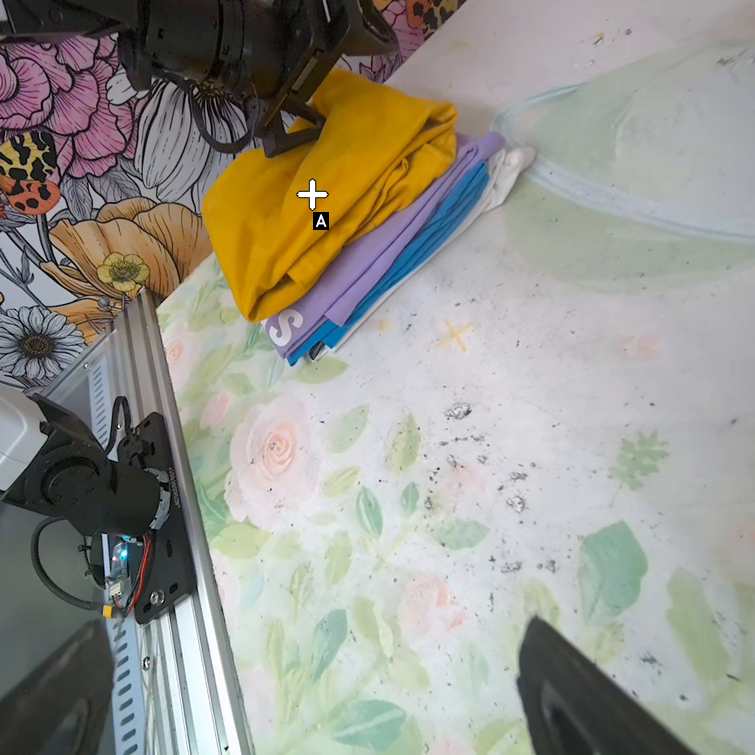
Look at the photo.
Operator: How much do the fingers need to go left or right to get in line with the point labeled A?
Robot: From here, 0.2cm right.
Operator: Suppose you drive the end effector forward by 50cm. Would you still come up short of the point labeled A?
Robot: nope
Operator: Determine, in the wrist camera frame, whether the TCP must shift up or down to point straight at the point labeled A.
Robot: Up from the camera's view.
